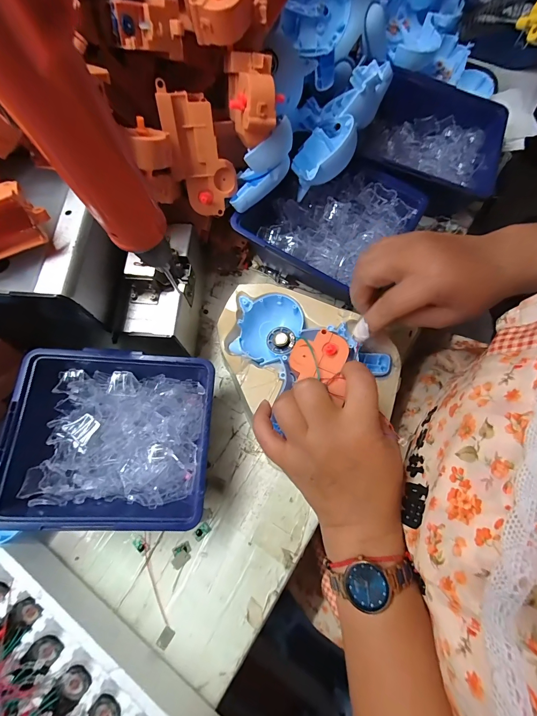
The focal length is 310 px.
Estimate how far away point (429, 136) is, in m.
0.334
